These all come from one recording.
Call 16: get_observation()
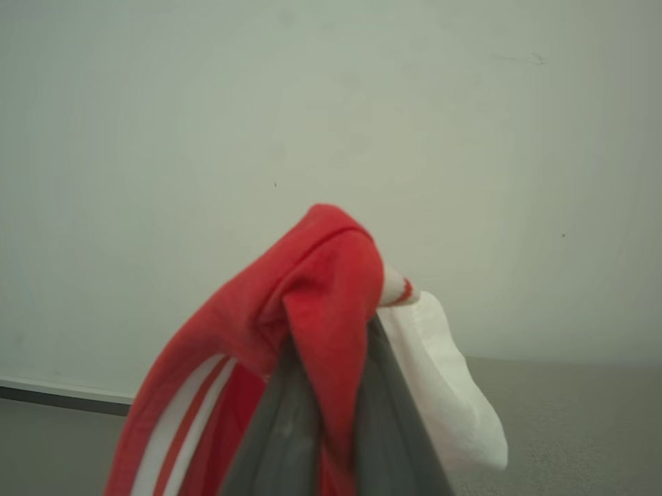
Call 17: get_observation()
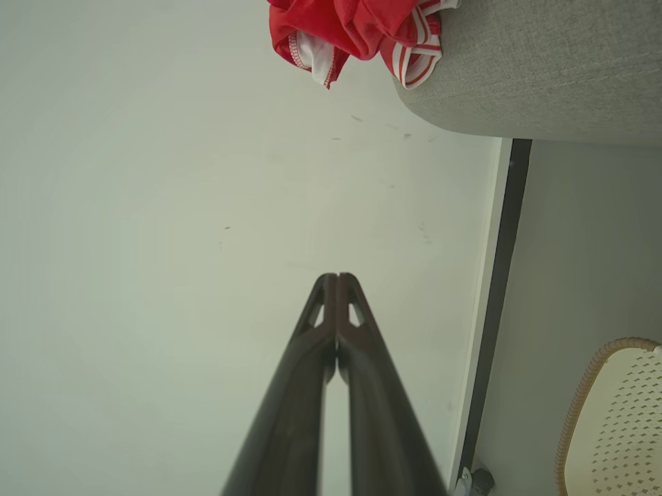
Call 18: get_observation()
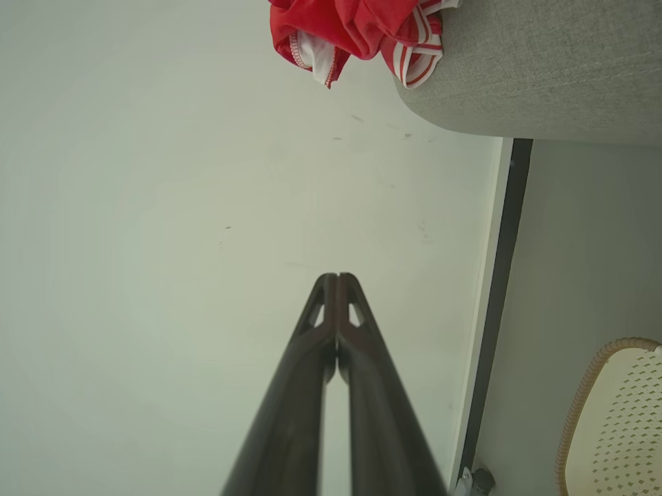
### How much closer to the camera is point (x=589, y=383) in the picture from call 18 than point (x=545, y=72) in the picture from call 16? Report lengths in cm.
17.4 centimeters

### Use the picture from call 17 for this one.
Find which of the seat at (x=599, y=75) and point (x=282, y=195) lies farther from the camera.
point (x=282, y=195)

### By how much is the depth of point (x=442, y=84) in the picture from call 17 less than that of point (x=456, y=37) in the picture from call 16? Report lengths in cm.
24.3 centimeters

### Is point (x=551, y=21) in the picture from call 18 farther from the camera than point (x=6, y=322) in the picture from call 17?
no

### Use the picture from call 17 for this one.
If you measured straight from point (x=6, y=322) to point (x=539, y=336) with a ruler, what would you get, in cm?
approximately 106.6 centimeters

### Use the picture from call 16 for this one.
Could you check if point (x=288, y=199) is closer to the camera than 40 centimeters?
no

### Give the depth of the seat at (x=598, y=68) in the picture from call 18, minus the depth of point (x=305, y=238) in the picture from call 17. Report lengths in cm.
-50.9 centimeters

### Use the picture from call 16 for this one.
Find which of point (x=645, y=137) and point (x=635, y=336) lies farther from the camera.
point (x=635, y=336)

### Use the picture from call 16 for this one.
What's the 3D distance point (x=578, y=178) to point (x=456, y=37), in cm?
approximately 32.6 centimeters

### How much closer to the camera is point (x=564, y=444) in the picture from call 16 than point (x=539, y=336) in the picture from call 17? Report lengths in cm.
28.4 centimeters

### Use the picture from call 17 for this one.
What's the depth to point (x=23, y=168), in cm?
approximately 56.9 centimeters

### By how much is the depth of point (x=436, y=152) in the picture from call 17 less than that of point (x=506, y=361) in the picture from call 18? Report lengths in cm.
11.0 centimeters

